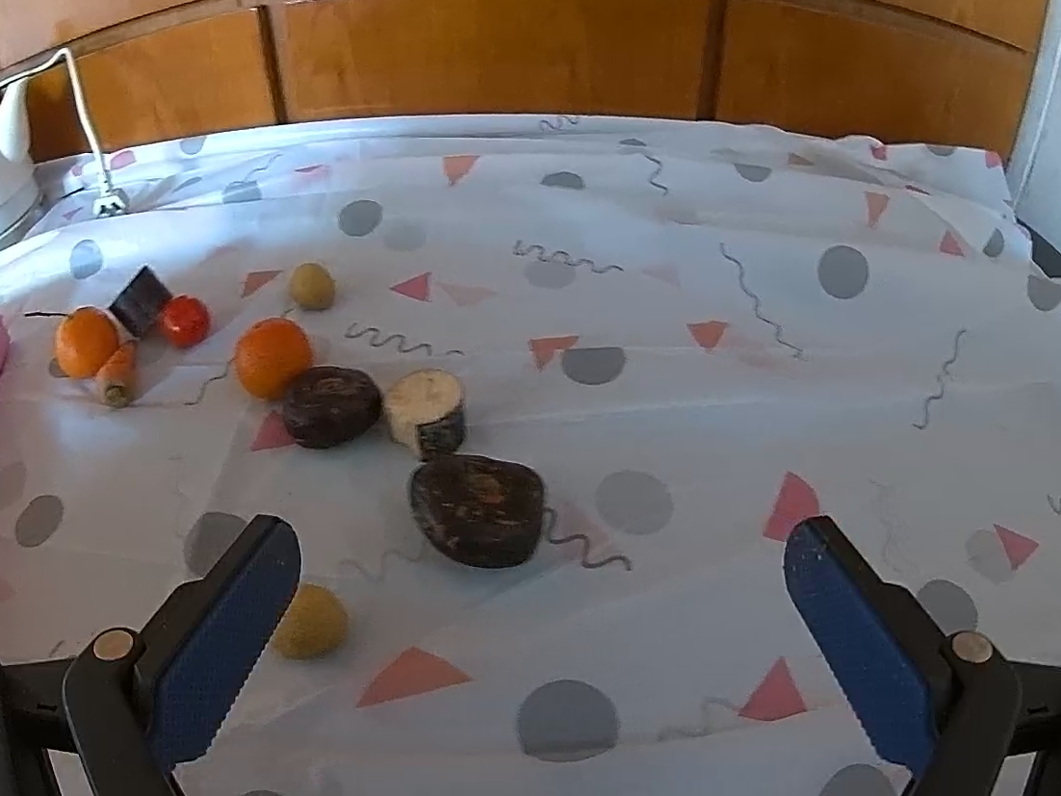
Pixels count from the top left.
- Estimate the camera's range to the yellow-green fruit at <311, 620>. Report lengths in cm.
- about 16.2cm
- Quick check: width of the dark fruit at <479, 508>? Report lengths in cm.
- about 4.6cm
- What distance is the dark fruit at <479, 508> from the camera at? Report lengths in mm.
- about 191mm
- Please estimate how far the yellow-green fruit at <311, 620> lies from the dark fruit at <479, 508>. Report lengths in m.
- about 0.067m
